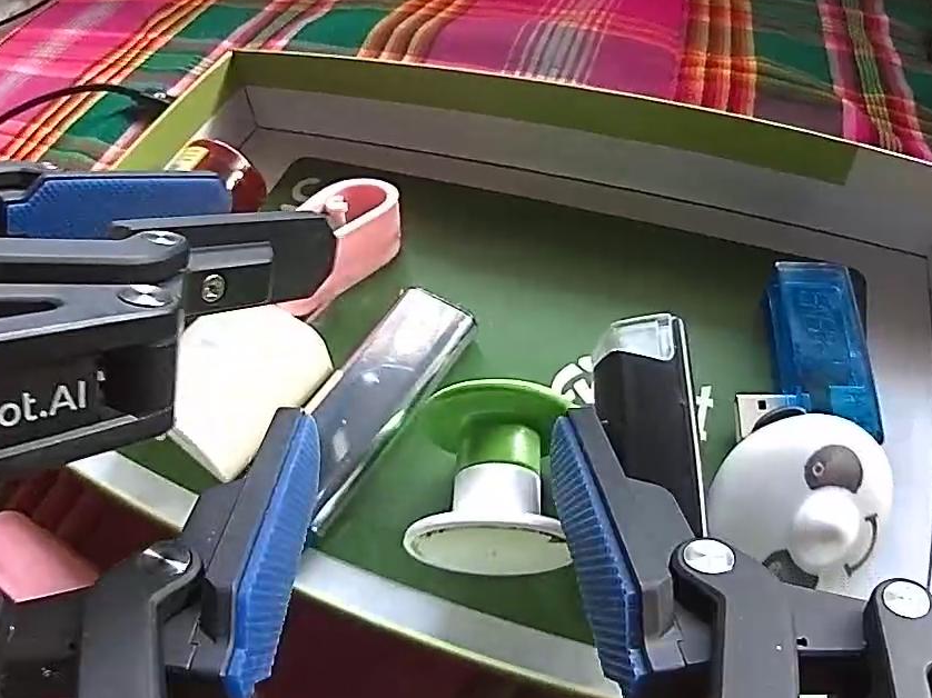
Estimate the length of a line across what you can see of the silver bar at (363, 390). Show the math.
True size ≈ 1.9 cm
Edges: (340, 371), (402, 421)
Apparent size = √((402 − 340)² + (421 − 371)²) = 80 px
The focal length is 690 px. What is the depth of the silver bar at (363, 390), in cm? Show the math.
Depth = focal length × true size / apparent size = 690 × 1.9 / 80 = 16.4 cm
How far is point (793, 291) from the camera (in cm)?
15.2
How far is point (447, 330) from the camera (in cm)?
16.5
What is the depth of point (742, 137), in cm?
17.1
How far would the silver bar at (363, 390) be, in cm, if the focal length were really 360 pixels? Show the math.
Depth = focal length × true size / apparent size = 360 × 1.9 / 80 = 8.6 cm
